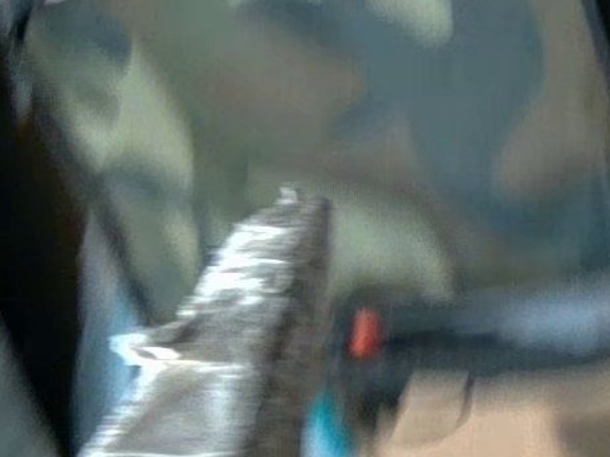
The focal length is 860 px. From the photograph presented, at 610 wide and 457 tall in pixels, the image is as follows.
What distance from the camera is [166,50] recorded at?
0.422m

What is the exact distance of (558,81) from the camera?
11.68 inches

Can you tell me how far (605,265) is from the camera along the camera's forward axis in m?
0.303

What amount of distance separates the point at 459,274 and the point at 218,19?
0.155 meters

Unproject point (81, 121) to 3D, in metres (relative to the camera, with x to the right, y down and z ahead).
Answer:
(-0.113, -0.055, 0.481)

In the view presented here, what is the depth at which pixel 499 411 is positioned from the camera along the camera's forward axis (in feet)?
1.870

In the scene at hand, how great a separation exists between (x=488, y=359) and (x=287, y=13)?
168 mm

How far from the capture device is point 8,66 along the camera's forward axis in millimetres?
802

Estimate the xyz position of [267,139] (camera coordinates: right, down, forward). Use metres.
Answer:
(-0.015, -0.039, 0.399)

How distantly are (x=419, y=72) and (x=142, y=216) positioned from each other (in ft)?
0.660

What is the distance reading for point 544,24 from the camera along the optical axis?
11.59 inches

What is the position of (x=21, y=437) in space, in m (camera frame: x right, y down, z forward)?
(-0.226, 0.173, 0.747)

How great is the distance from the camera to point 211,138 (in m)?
0.424

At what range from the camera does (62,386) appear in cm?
78.2

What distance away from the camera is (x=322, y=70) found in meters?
0.365

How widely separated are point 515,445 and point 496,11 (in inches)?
14.12

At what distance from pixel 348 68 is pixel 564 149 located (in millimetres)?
100

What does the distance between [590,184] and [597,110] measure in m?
0.027
